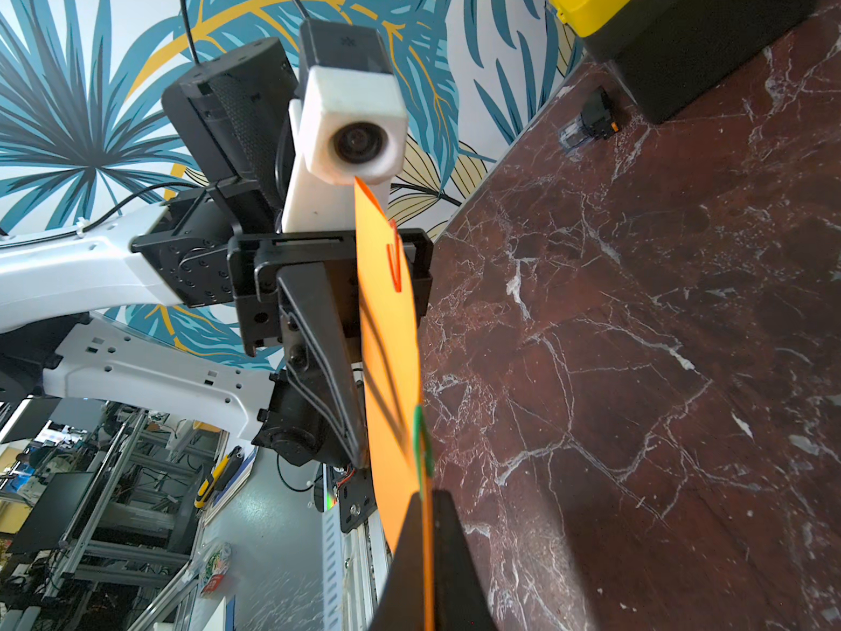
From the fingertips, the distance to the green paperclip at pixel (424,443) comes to 22 millimetres.
